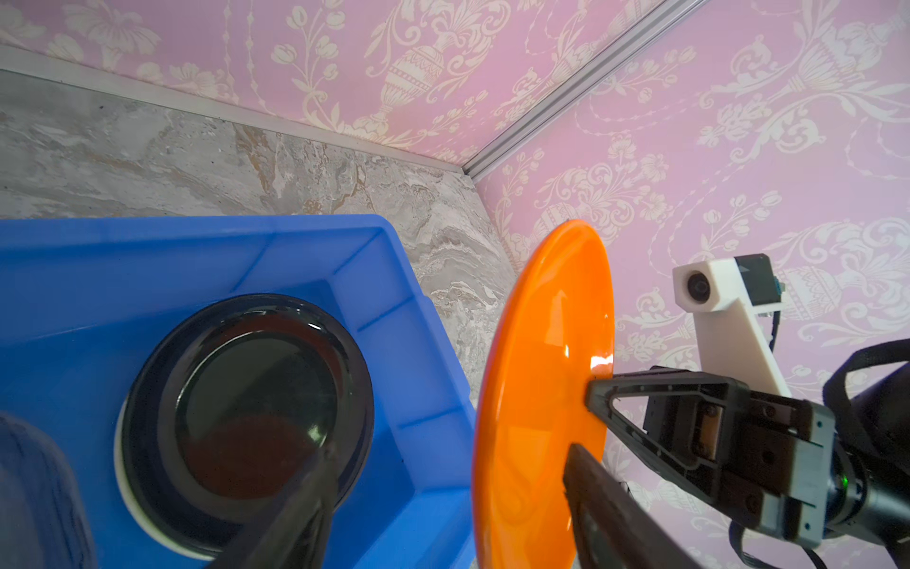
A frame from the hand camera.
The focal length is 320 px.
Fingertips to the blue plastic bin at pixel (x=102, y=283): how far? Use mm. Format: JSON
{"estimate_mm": 194}
